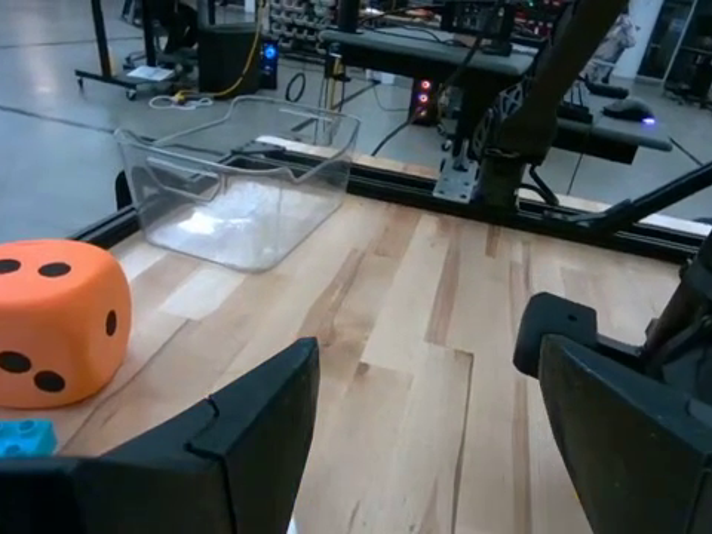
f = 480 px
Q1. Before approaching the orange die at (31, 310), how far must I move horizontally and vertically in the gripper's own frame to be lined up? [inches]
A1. Go 8.2 inches to the left and 2.2 inches down.

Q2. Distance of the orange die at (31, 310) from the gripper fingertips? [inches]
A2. Around 10.2 inches to the orange die at (31, 310).

